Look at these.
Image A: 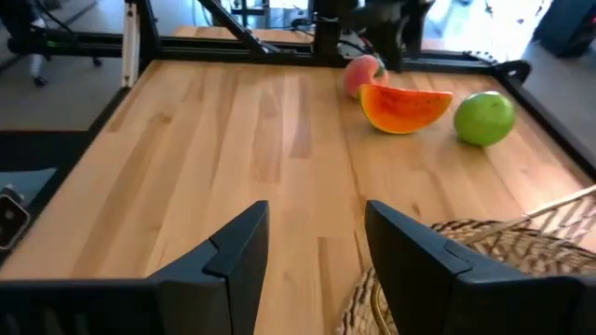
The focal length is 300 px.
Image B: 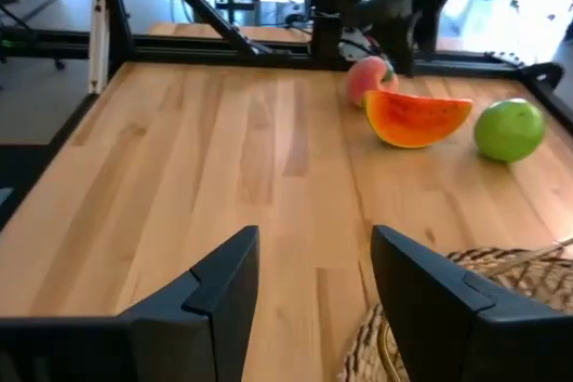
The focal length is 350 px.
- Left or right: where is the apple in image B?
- right
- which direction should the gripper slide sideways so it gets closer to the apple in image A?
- right
